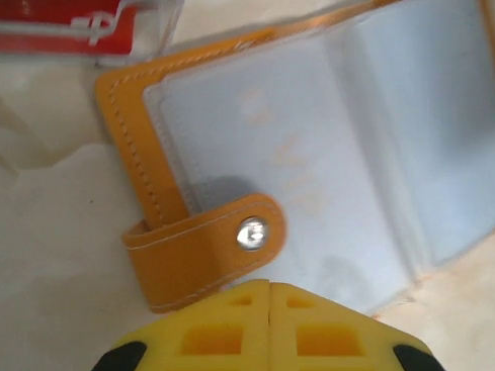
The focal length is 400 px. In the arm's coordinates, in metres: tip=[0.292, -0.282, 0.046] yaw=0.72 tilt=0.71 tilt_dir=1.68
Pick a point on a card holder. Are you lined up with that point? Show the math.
Card holder: pixel (319, 127)
Spot straight below the gripper: (225, 278)
Error right in the picture ≈ 0.027 m
Error up in the picture ≈ 0.047 m
Picture right, in the arm's axes = (cos(yaw), sin(yaw)) = (cos(0.72), sin(0.72)) = (0.752, 0.659)
Picture up, in the arm's axes = (-sin(yaw), cos(yaw)) = (-0.659, 0.752)
Move = error right × picture right + error up × picture up = 0.027 × (0.752, 0.659) + 0.047 × (-0.659, 0.752) = (-0.011, 0.053) m
Goal = tip + move = (0.292, -0.282) + (-0.011, 0.053) = (0.281, -0.229) m
Distance to move = √((-0.011)² + 0.053²) = 0.054 m
Lined up (within 0.02 m)? 0.054 ≥ 0.02, so no
